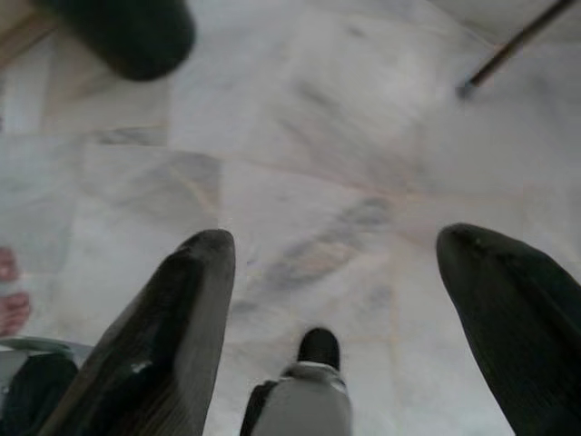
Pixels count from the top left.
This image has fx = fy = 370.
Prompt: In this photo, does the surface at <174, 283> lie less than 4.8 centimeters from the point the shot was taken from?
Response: Nope.

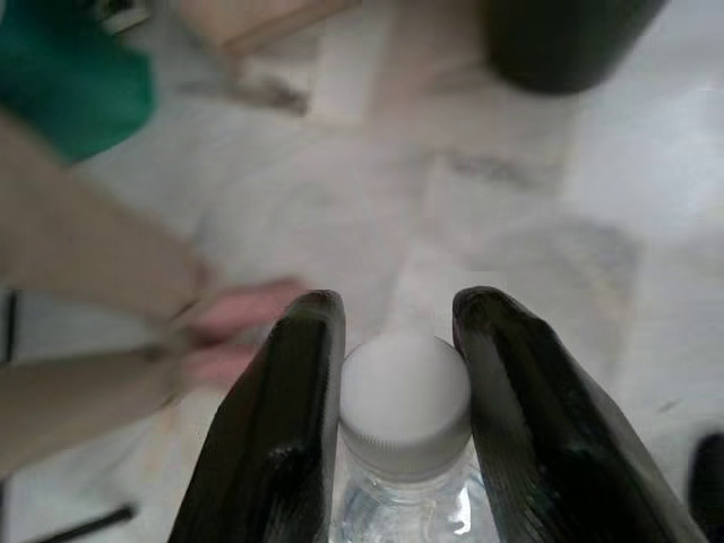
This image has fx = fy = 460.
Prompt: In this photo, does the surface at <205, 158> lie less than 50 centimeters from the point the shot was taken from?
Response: Nope.

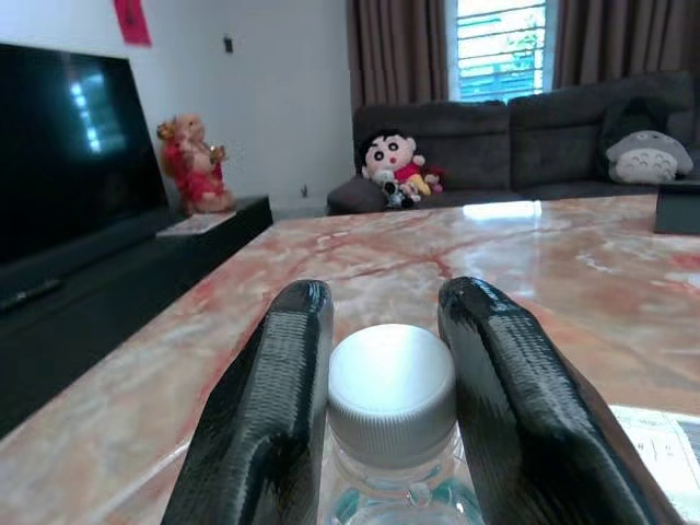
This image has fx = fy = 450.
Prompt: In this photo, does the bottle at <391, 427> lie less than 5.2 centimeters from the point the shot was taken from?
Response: Nope.

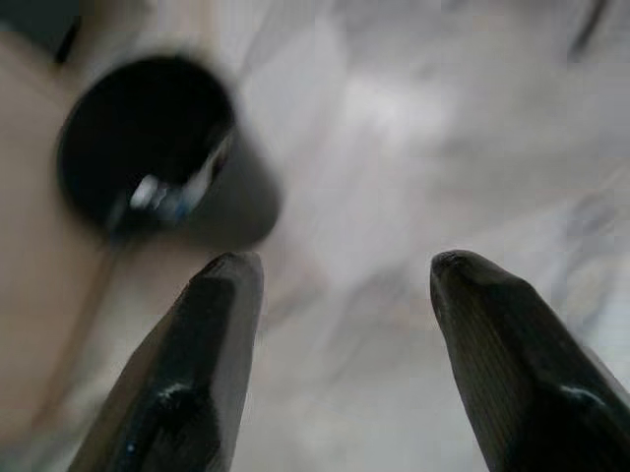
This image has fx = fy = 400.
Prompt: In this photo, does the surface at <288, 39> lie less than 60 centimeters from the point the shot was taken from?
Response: Nope.

